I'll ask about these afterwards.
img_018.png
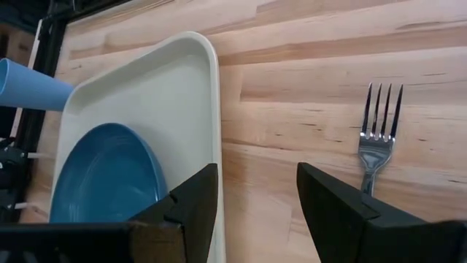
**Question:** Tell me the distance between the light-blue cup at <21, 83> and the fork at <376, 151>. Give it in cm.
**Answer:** Around 52.6 centimetres.

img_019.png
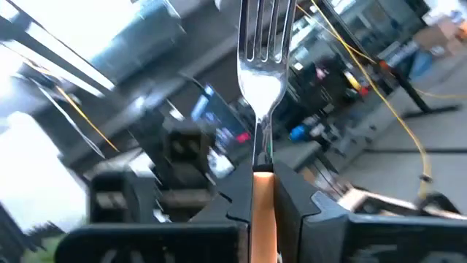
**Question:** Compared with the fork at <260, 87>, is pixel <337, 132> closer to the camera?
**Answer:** No.

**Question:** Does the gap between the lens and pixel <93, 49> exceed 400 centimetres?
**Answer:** No.

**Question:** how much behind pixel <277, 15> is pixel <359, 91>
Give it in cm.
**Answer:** Around 227.6 centimetres.

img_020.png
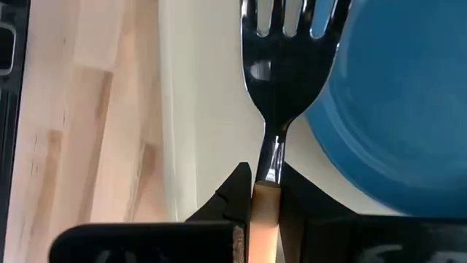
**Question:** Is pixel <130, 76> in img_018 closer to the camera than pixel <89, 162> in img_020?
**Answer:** No.

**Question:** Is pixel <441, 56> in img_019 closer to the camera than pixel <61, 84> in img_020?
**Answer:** No.

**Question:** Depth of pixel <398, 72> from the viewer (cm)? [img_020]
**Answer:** Around 18.4 centimetres.

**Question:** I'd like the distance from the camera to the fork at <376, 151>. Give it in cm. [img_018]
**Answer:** Around 18.6 centimetres.

